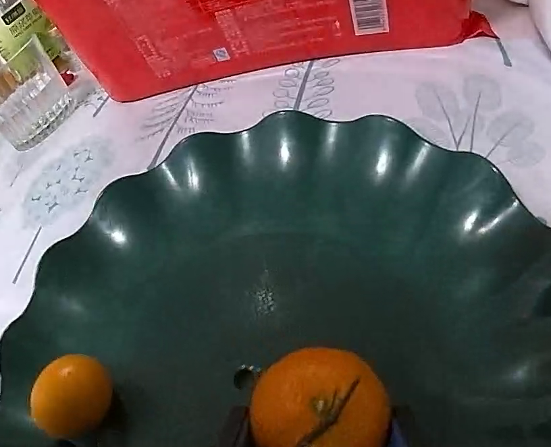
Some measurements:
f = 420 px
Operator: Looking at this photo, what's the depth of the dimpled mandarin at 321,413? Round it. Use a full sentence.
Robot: Measured from the camera, the dimpled mandarin at 321,413 is 4 inches away.
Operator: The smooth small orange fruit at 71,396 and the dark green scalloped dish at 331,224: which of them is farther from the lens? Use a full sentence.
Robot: Of the two, the smooth small orange fruit at 71,396 and the dark green scalloped dish at 331,224, the farther is the dark green scalloped dish.
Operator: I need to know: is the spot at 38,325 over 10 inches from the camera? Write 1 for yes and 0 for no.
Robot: 0
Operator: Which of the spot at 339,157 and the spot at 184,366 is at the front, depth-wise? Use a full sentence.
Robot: Between the spot at 339,157 and the spot at 184,366, the lens is nearest to the spot at 184,366.
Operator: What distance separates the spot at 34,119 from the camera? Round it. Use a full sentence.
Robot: Relative to the camera, the spot at 34,119 sits at a depth of 13 inches.
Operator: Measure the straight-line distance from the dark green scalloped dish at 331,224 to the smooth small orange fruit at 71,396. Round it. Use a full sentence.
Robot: A string stretched from the dark green scalloped dish at 331,224 to the smooth small orange fruit at 71,396 would measure 5 inches.
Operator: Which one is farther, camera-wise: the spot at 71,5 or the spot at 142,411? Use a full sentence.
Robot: Comparing how far the spot at 71,5 and the spot at 142,411 are from the camera, the farther is the spot at 71,5.
